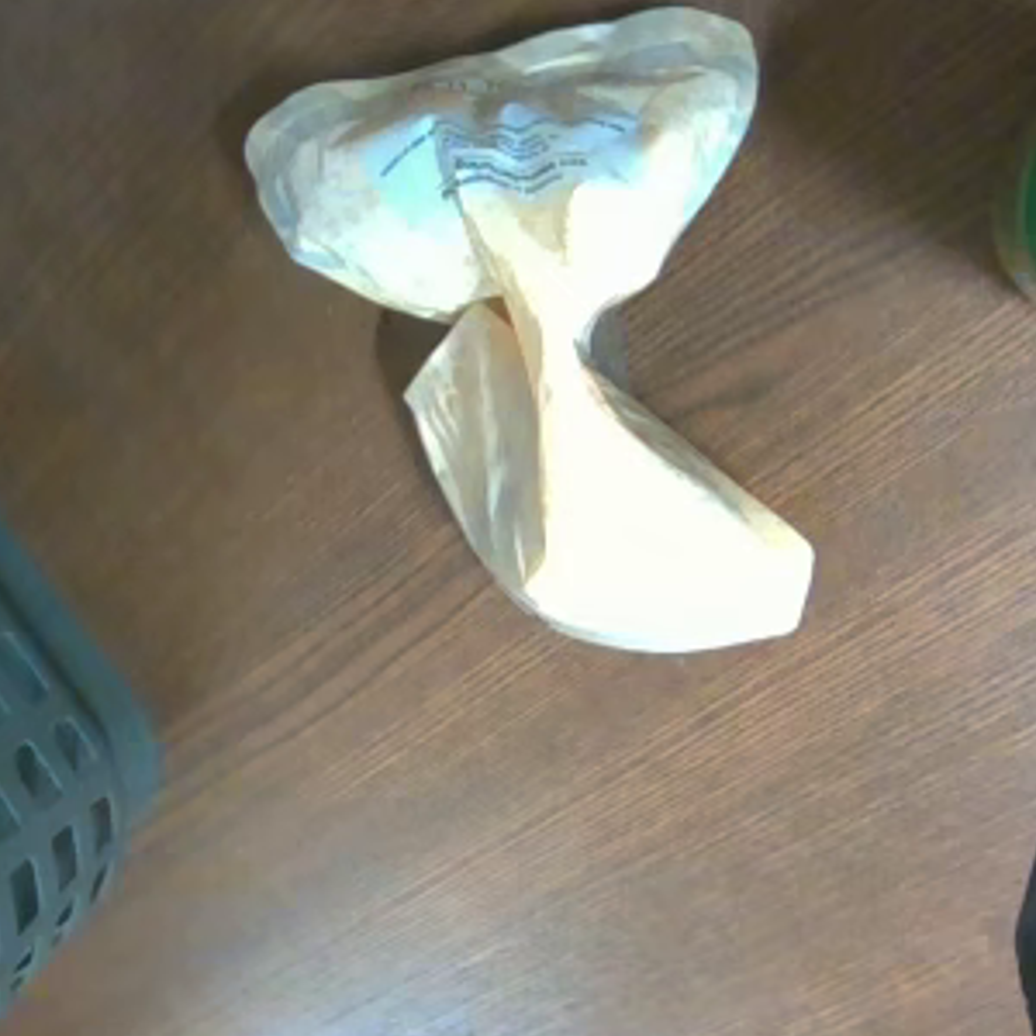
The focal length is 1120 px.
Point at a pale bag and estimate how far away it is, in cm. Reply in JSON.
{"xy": [481, 184], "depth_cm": 27.0}
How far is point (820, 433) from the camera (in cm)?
32.9
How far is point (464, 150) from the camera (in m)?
0.274
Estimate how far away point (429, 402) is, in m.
0.331
